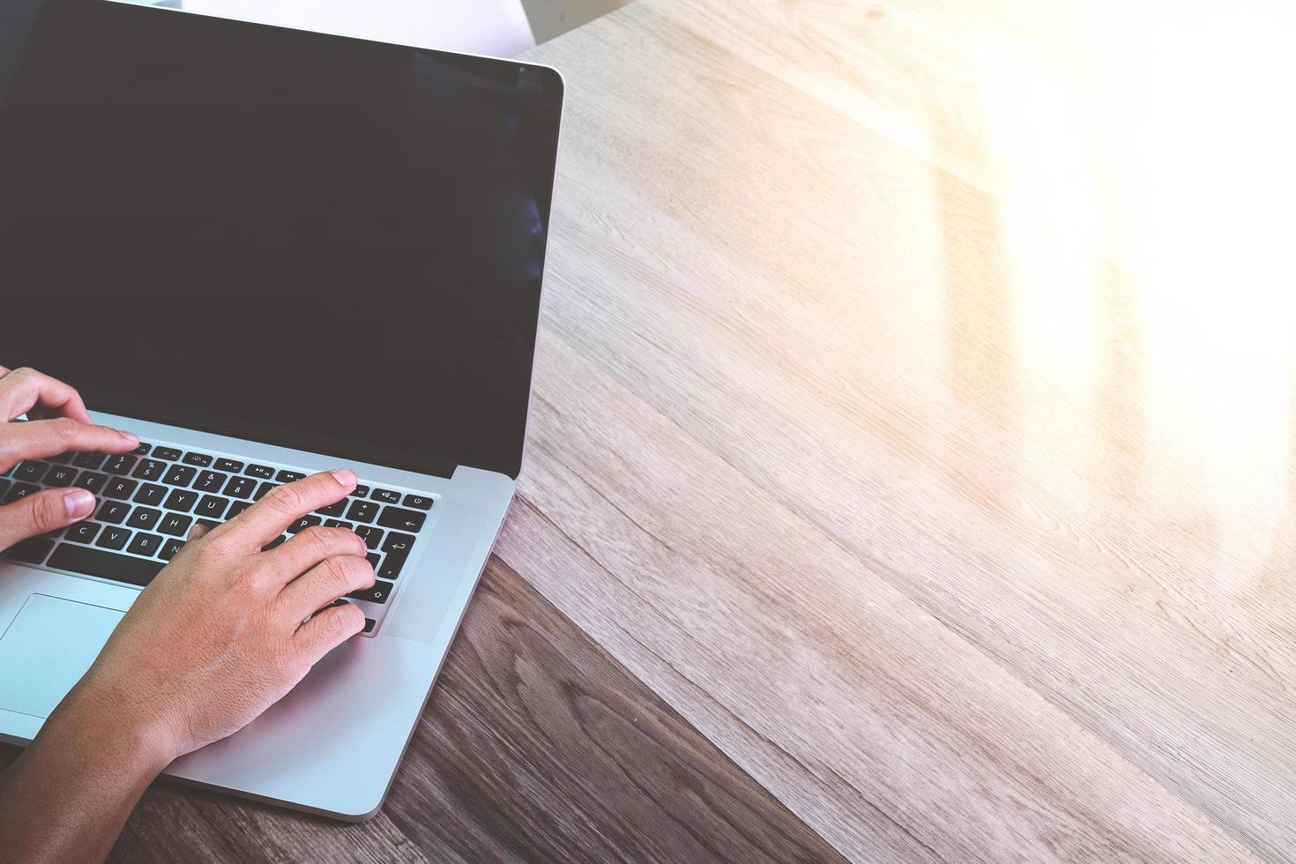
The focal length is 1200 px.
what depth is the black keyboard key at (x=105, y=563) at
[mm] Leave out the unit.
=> 731
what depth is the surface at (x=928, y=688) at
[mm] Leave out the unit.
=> 724
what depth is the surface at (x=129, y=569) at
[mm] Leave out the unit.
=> 729
